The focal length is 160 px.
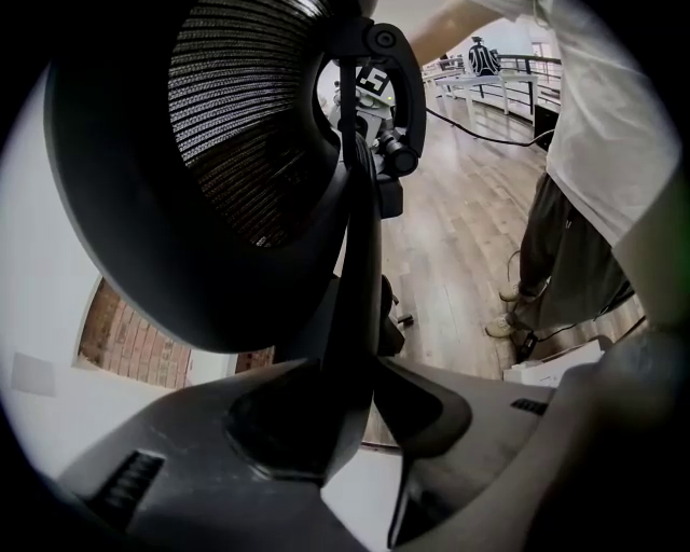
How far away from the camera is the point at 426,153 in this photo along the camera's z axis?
1.742m

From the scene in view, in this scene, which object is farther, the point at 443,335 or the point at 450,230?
the point at 450,230

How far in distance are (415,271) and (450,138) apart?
7.293 feet

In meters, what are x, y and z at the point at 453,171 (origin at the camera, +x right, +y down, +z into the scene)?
(1.134, -1.124, 1.382)

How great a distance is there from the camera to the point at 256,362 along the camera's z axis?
1198 millimetres

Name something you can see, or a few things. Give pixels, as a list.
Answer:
- mesh headrest (237,129)
- backrest (350,281)

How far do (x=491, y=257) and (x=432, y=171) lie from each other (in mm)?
1228

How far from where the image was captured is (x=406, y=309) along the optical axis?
1.058 metres

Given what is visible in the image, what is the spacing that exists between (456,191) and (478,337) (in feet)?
4.251

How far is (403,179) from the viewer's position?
1.707m

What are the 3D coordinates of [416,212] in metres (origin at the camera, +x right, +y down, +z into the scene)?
(0.644, -0.594, 1.389)

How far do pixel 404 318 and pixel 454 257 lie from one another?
57.0 cm

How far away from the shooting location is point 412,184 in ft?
5.215

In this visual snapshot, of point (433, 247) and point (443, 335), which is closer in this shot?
point (443, 335)

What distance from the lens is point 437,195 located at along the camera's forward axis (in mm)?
1355

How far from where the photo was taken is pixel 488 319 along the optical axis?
0.763 meters

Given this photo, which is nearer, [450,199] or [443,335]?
[443,335]

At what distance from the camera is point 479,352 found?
0.720 metres
